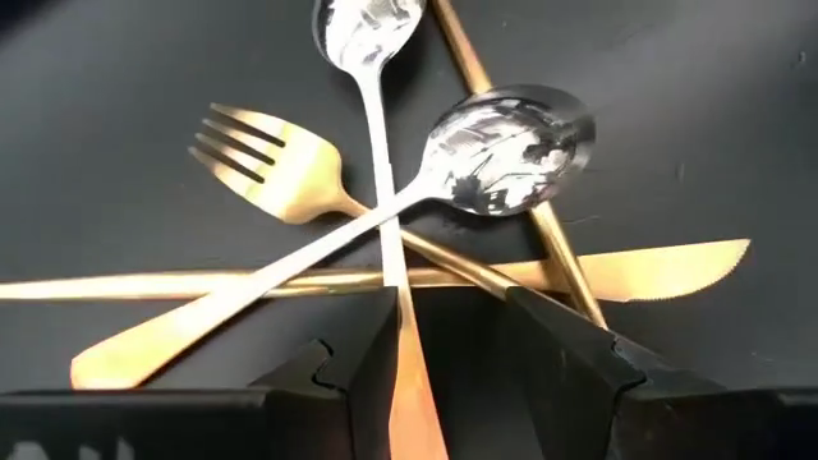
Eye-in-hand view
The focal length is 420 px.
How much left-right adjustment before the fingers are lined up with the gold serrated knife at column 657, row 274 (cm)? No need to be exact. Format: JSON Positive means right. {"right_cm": 6}
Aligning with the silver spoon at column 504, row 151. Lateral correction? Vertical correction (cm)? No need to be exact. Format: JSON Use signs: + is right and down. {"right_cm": 1, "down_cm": -4}
